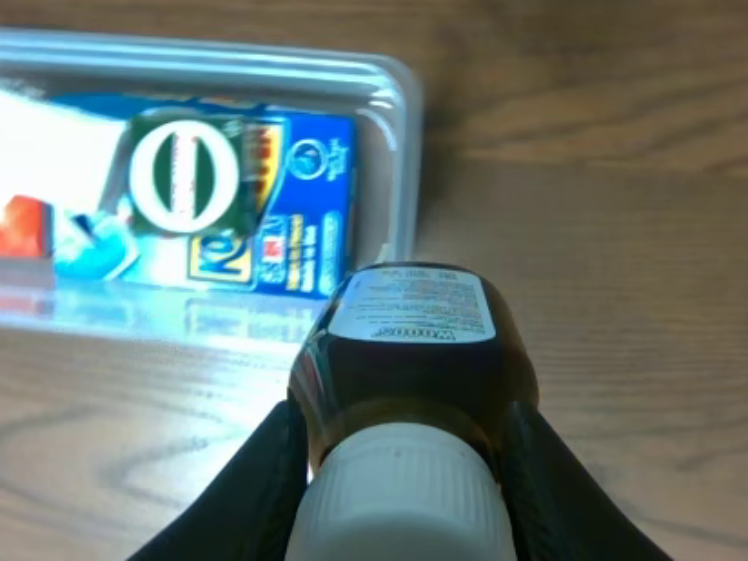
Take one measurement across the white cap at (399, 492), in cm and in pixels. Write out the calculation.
True size ≈ 2.5 cm
Edges: (307, 492), (500, 492)
Size in the image = 500 − 307 = 193 px
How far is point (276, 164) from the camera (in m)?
0.322
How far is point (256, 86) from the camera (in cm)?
34.6
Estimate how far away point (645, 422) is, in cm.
35.1
